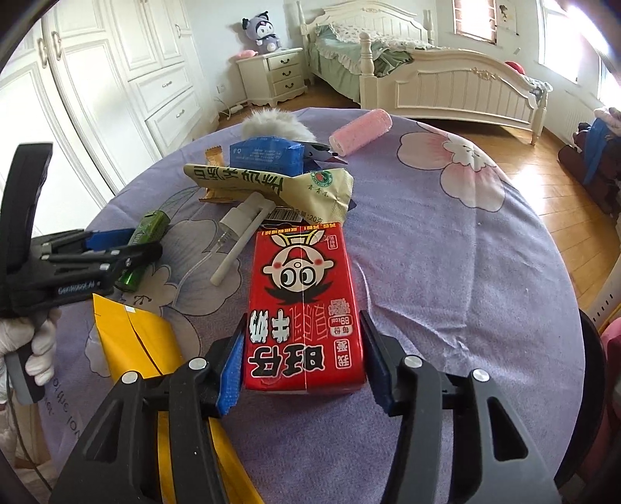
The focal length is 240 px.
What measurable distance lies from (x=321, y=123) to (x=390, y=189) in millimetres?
150

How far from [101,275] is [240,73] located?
268.0 centimetres

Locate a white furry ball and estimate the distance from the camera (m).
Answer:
[272,124], 0.182 m

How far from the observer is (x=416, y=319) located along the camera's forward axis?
0.394ft

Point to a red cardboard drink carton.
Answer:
(303, 306)

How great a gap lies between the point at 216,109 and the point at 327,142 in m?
2.300

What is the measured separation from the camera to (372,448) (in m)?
0.083

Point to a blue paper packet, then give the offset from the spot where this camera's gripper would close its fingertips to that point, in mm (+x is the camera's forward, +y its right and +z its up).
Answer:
(268, 155), offset (41, -29, 116)

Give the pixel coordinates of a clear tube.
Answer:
(235, 220)

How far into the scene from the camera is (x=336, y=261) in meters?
0.113

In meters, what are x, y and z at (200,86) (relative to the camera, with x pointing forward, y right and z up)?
(1.460, -0.865, 1.444)

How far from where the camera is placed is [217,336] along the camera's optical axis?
13.3 cm

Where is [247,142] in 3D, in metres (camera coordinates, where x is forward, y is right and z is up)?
(0.182, -0.049, 0.100)

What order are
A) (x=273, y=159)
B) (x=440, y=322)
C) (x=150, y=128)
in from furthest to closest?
(x=150, y=128) > (x=273, y=159) > (x=440, y=322)

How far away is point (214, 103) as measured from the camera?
1.827 meters

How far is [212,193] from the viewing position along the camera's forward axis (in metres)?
0.201

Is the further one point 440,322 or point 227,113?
point 227,113

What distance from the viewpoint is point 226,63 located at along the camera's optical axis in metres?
1.701

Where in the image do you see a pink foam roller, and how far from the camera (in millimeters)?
(361, 130), 215 millimeters

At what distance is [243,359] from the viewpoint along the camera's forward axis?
0.092 meters

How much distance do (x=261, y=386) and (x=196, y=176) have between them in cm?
17.0

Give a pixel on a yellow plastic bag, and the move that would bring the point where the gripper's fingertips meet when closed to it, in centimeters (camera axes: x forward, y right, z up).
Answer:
[132, 341], offset (-3.6, -8.9, -0.5)

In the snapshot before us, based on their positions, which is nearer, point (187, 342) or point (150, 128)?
point (187, 342)
